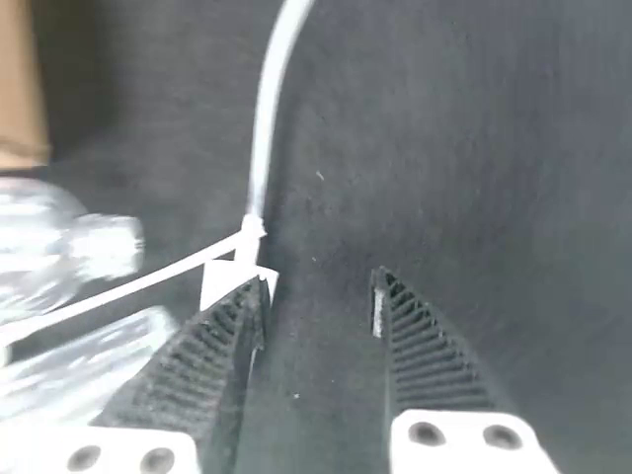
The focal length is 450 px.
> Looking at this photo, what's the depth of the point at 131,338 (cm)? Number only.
15.2
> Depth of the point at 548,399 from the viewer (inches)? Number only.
7.0
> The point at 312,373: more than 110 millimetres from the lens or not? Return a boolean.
true
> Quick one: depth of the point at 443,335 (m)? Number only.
0.104
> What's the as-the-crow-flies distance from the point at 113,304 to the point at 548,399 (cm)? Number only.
16.7
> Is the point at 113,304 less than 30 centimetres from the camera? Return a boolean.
true
